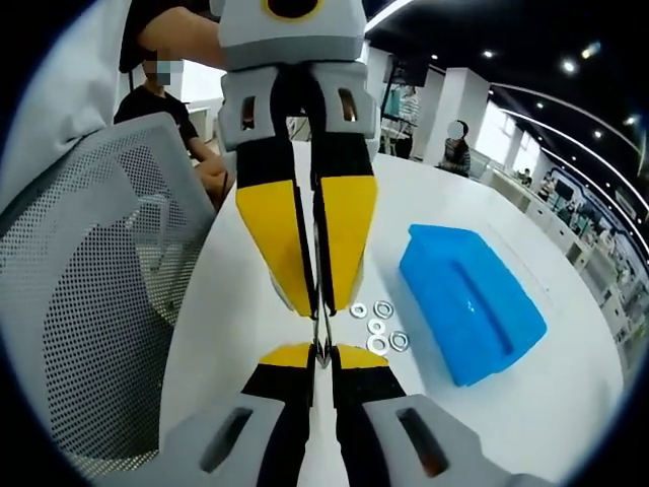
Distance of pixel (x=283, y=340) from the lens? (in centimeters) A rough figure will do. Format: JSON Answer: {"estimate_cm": 15}
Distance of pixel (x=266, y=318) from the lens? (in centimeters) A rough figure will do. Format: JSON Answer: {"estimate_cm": 16}
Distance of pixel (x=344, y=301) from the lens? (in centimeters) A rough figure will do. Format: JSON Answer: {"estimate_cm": 7}
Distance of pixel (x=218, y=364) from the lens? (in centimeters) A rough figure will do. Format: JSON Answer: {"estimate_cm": 12}
